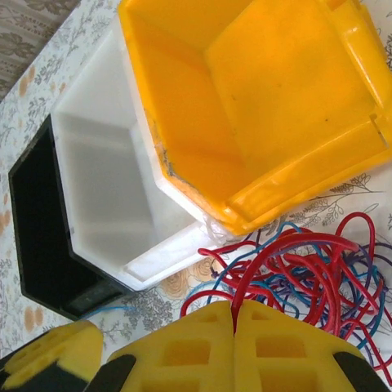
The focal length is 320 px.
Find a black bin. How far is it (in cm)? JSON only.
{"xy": [40, 254], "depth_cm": 33.5}
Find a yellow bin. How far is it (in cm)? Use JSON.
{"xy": [268, 107], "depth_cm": 23.3}
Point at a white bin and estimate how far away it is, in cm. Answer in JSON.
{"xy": [105, 188], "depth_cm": 28.8}
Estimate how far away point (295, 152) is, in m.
0.218
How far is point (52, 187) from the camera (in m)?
0.317
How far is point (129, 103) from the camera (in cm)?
30.7
